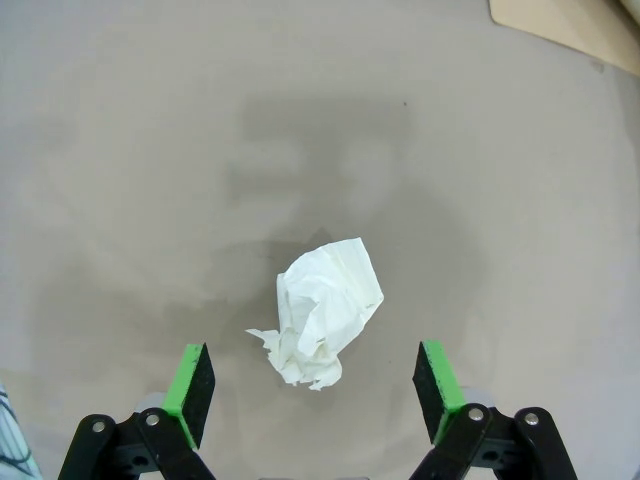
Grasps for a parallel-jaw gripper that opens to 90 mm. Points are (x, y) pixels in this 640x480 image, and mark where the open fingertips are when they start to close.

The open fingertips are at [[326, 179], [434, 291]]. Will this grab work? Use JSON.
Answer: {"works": false, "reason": "misses"}

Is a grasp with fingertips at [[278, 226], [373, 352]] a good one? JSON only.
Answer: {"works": true}

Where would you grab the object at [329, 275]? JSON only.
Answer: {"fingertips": [[263, 252], [366, 350]]}

